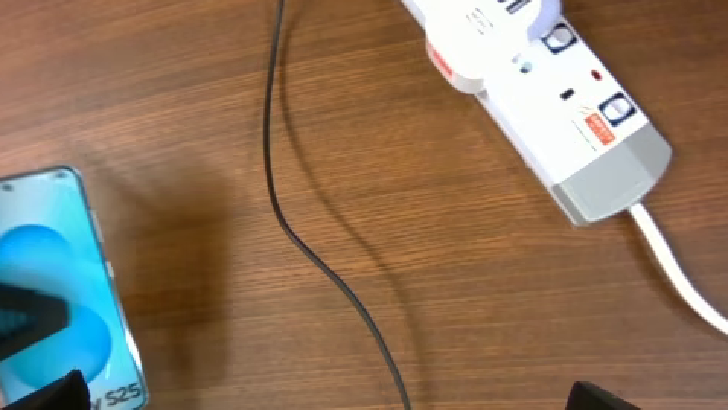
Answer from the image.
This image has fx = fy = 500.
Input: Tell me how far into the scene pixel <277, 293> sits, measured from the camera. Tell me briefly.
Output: Approximately 12.9 inches.
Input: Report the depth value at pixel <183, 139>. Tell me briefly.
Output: The depth is 13.8 inches.
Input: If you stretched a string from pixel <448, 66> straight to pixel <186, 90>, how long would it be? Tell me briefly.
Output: roughly 7.4 inches
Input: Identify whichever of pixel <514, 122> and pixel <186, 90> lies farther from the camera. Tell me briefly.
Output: That's pixel <186, 90>.
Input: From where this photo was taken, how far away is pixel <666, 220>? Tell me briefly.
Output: About 12.2 inches.
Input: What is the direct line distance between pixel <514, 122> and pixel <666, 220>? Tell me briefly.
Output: approx 4.3 inches
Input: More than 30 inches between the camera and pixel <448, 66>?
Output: No
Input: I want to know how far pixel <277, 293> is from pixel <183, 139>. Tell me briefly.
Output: Roughly 5.2 inches in a straight line.
